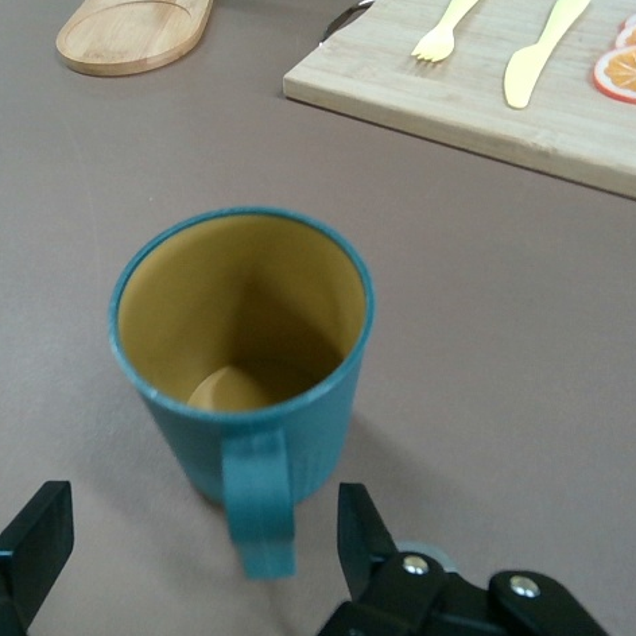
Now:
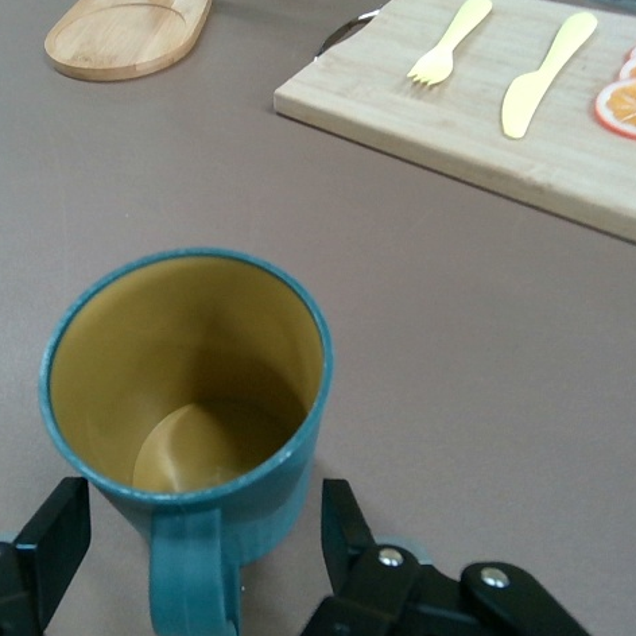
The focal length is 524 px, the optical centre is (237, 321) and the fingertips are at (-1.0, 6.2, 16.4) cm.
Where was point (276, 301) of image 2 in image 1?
[317, 253]
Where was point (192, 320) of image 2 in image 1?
[234, 279]
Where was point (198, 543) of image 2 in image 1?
[266, 459]
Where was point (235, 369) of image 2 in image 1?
[272, 328]
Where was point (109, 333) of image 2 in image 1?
[162, 289]
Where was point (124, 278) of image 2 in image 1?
[174, 237]
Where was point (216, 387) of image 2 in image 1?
[252, 348]
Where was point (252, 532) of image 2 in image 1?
[304, 464]
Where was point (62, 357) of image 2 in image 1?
[126, 306]
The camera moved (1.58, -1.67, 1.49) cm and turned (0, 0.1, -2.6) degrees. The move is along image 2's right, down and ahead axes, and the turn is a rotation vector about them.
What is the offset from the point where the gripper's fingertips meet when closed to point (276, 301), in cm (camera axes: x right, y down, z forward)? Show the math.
In image 1: (317, 253)
Lens distortion: small
Corrected for the turn = (317, 253) rotated by (0, -0.1, 2.6) degrees = (319, 257)
Parallax in y = 257 - 301 = -44 px
Pixels from centre = 257 - 321 = -64 px
Depth = (focal length * move down - pixels from centre * move ahead) / parallax = (524 * (-1.67) - (-64) * 1.49) / (-44) = (-875.08 - (-95.36)) / (-44) = -779.72 / (-44) = 17.7 cm
Right of the camera = (x - centre x) * depth / focal length = (276 - 237) * 17.7 / 524 = 1.3 cm
Down from the camera = (y - centre y) * depth / focal length = (301 - 321) * 17.7 / 524 = -0.7 cm
From the fingertips = (right, down, depth) - fingertips = (1.3, -0.7, 17.7) - (-1.0, 6.2, 16.4) = (2.3, -6.9, 1.3) cm
Would the fingertips close on that exact spot? no
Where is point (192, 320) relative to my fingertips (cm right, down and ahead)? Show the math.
In image 1: (234, 279)
Lens distortion: small
Corrected for the turn = (234, 279) rotated by (0, -0.1, 2.6) degrees = (235, 279)
Parallax in x = 235 - 192 = 43 px
Pixels from centre = 235 - 237 = -2 px
Depth = (focal length * move right - pixels from centre * move ahead) / parallax = (524 * 1.58 - (-2) * 1.49) / 43 = (827.92 - (-2.98)) / 43 = 830.9 / 43 = 19.3 cm
Right of the camera = (x - centre x) * depth / focal length = (192 - 237) * 19.3 / 524 = -1.7 cm
Down from the camera = (y - centre y) * depth / focal length = (320 - 321) * 19.3 / 524 = 0.0 cm
From the fingertips = (right, down, depth) - fingertips = (-1.7, 0.0, 19.3) - (-1.0, 6.2, 16.4) = (-0.7, -6.2, 2.9) cm
Would the fingertips close on that exact spot? no
